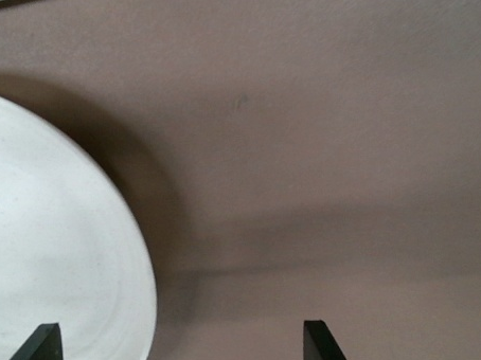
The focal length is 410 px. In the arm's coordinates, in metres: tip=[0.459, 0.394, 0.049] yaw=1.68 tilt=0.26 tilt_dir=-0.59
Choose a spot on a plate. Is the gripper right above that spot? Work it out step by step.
Plate: pixel (1, 233)
Spot straight below the gripper: (203, 268)
Offset right in the picture ≈ -0.106 m
Offset up in the picture ≈ 0.015 m
Picture right, in the arm's axes = (cos(yaw), sin(yaw)) = (cos(1.68), sin(1.68)) = (-0.109, 0.994)
Picture up, in the arm's axes = (-sin(yaw), cos(yaw)) = (-0.994, -0.109)
Move = offset right × picture right + offset up × picture up = -0.106 × (-0.109, 0.994) + 0.015 × (-0.994, -0.109) = (-0.003, -0.107) m
Goal = tip + move = (0.459, 0.394) + (-0.003, -0.107) = (0.456, 0.287) m
Distance to move = √((-0.003)² + (-0.107)²) = 0.107 m
Lined up (within 0.02 m)? 0.107 ≥ 0.02, so no
